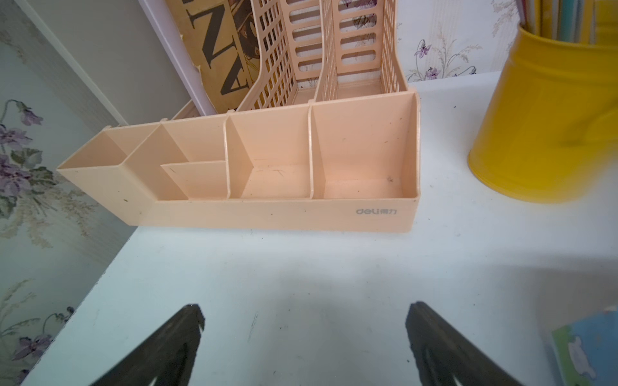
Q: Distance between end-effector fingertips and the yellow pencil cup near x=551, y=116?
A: approx 20.1 cm
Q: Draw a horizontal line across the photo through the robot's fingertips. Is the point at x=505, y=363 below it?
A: Yes.
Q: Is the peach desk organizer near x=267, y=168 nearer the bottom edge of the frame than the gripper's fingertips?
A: No.
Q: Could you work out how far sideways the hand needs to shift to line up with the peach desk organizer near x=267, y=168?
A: That's 4.1 cm to the left.
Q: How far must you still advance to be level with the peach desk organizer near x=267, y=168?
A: 16.2 cm more.
